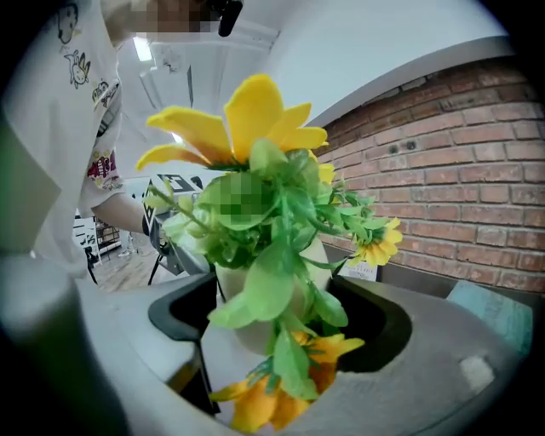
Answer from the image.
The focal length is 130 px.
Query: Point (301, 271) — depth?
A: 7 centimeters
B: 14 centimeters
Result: A
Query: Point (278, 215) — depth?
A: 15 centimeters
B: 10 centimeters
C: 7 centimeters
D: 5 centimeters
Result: C
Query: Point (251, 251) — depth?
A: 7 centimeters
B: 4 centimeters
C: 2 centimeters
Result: A
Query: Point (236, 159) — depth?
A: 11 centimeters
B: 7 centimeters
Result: B
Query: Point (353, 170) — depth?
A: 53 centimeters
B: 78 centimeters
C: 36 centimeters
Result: A
